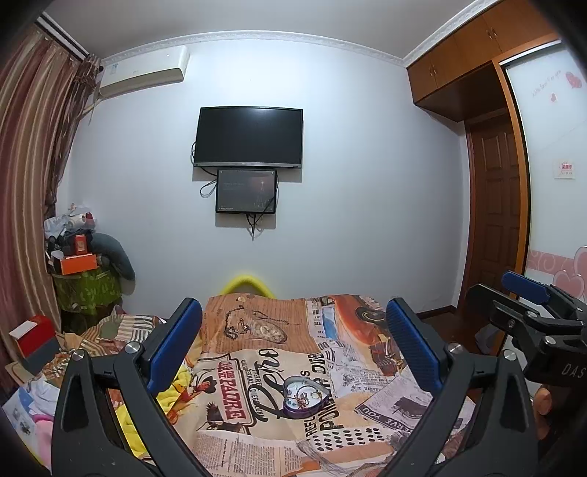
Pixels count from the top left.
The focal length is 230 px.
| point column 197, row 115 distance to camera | 1.39 meters |
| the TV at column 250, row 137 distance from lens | 1.40 meters |
